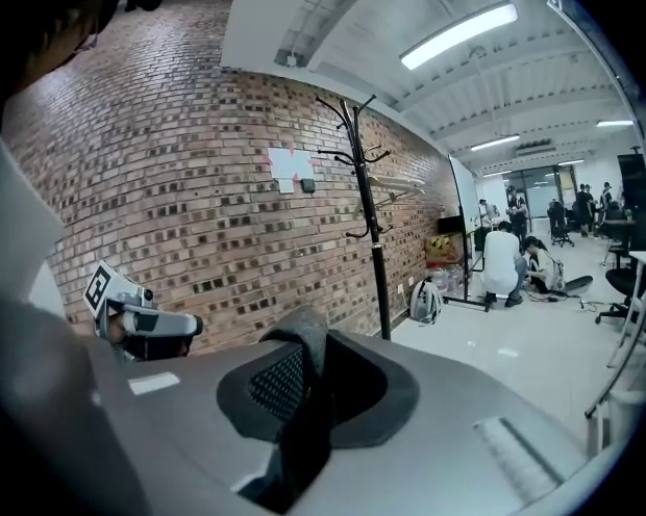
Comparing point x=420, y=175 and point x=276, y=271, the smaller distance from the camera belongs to point x=276, y=271.
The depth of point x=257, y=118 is 78 centimetres.
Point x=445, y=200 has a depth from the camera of 230 centimetres.
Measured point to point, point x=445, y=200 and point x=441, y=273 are 159 centimetres apart.
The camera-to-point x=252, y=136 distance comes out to 78 centimetres.
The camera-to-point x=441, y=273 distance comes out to 163 centimetres.
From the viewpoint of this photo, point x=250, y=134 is 77 centimetres away.
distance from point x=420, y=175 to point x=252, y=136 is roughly 209 centimetres
